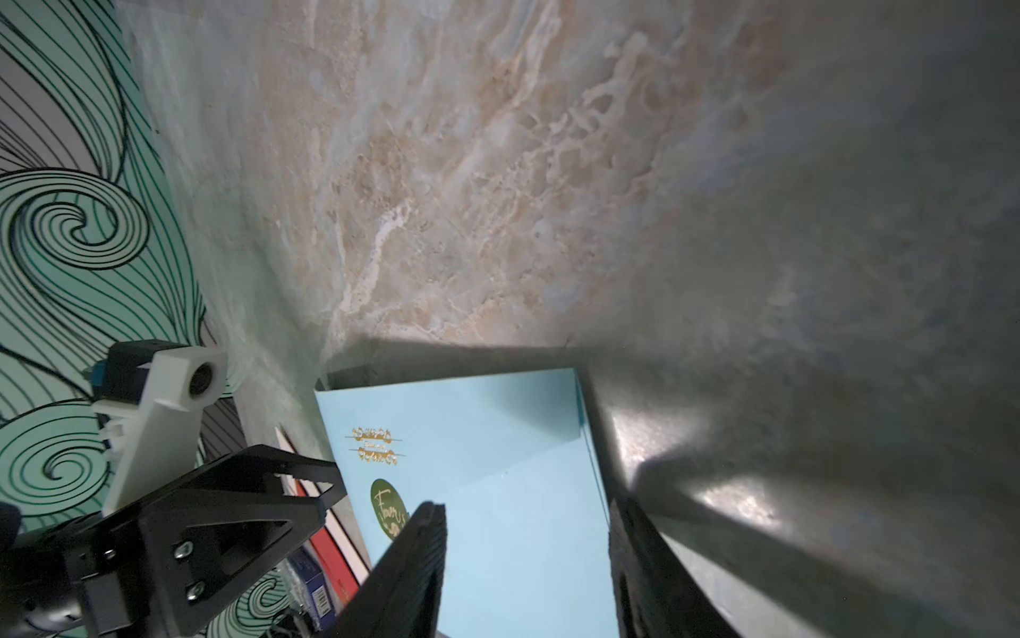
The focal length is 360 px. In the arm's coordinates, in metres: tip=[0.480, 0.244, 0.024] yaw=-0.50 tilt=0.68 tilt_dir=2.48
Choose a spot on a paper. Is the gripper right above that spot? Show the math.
Paper: at (497, 442)
Where the gripper would land: (557, 479)
Error right in the picture ~ -0.023 m
Error up in the picture ~ 0.001 m
Picture right, in the arm's axes = (cos(yaw), sin(yaw)) = (cos(-0.50), sin(-0.50)) = (0.878, -0.479)
Picture up, in the arm's axes = (-sin(yaw), cos(yaw)) = (0.479, 0.878)
Move = error right * picture right + error up * picture up = -0.023 * (0.878, -0.479) + 0.001 * (0.479, 0.878) = (-0.020, 0.012) m
New position = tip + move = (0.480, 0.244) + (-0.020, 0.012) = (0.460, 0.256) m
Length of the move = sqrt((-0.020)**2 + 0.012**2) = 0.023 m
Lined up (within 0.02 m)? 0.023 >= 0.02, so no
